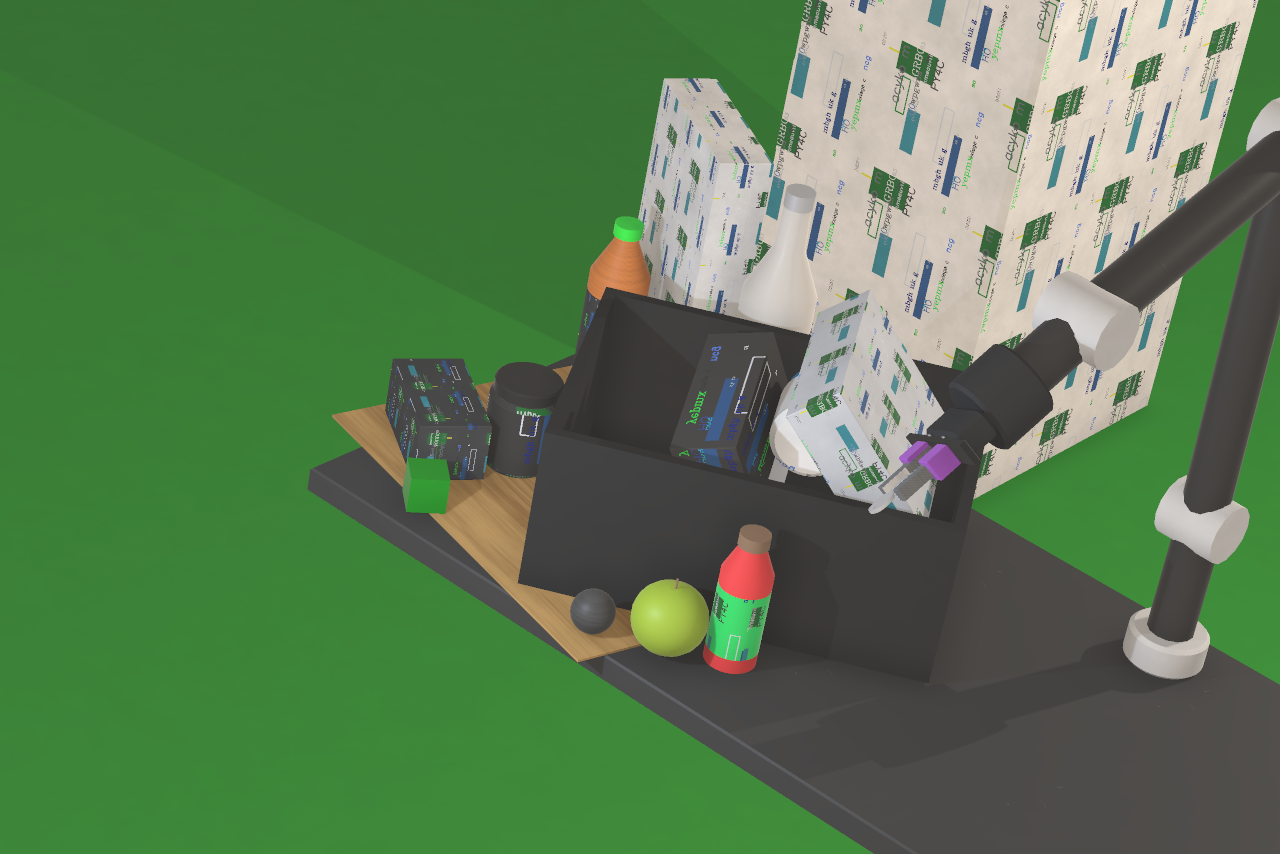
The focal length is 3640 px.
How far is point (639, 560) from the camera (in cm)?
341.7
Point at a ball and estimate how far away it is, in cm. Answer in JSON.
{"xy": [593, 611], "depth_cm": 337.4}
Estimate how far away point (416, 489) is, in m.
3.516
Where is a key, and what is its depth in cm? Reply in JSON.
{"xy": [883, 500], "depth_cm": 297.2}
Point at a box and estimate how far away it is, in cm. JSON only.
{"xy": [861, 403], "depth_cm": 335.9}
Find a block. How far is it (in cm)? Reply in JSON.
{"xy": [426, 485], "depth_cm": 351.6}
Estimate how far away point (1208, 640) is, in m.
3.509
